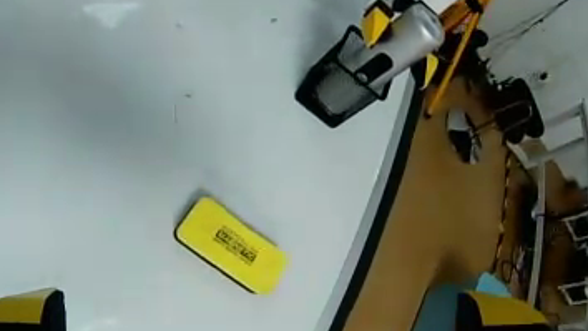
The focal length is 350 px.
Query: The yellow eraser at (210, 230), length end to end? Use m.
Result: Around 0.108 m.
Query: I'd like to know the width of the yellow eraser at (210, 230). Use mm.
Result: Around 51 mm.
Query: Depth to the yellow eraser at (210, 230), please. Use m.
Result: Around 0.324 m.
